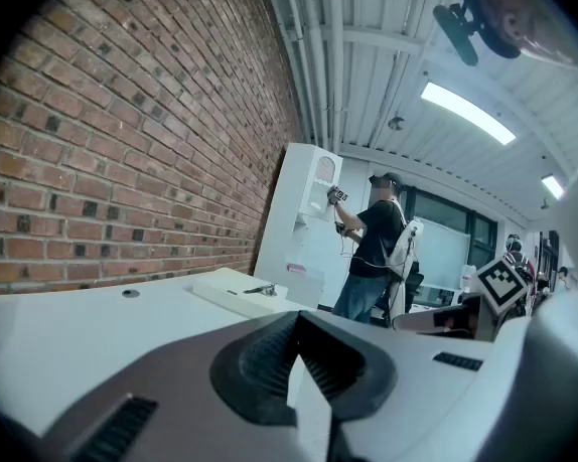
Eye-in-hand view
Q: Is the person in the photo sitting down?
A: No, the person is standing.
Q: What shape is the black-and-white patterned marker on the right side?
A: Square, tilted
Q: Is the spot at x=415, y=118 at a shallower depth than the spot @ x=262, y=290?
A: no
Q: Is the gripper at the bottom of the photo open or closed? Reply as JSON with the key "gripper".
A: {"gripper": "closed"}
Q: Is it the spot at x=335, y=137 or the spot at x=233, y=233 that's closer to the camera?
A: The spot at x=233, y=233.
